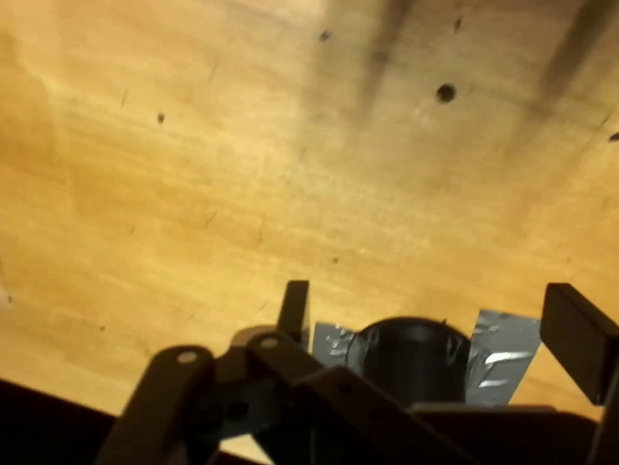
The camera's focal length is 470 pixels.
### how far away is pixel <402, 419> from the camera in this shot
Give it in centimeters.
roughly 8.3 cm

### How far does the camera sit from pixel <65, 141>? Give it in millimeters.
roughly 314 mm

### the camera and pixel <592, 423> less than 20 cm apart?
yes

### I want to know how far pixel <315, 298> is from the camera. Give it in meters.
roughly 0.350 m

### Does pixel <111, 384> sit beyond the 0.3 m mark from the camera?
yes

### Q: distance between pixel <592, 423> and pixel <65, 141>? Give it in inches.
roughly 12.7 in

